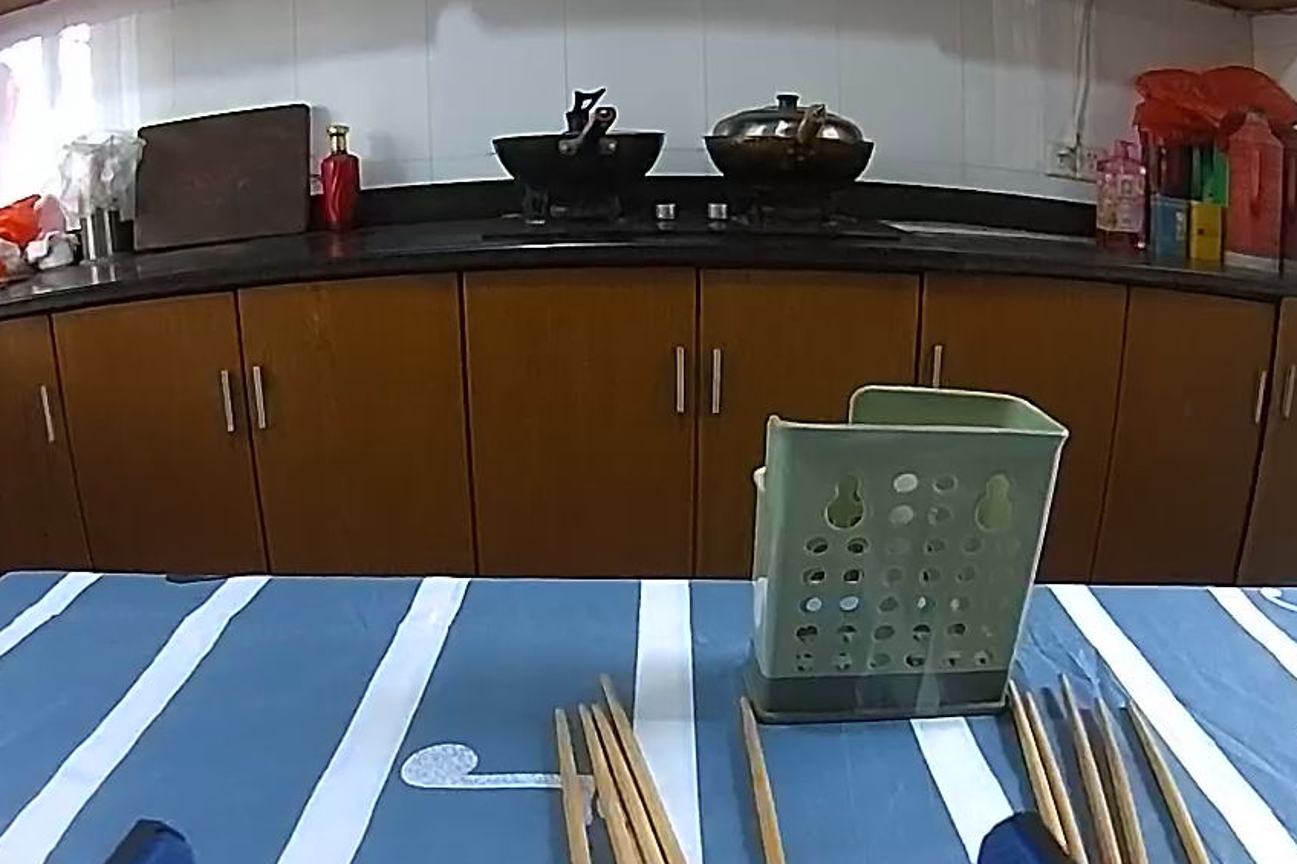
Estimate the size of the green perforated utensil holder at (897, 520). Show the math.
Real size ≈ 15.8 cm
Edges: (900, 715), (914, 387)
Apparent size = √((914 - 900)² + (715 - 387)²) = 328 px
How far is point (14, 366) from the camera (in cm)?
148.4
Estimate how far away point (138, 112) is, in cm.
182.9
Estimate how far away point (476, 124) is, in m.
1.869
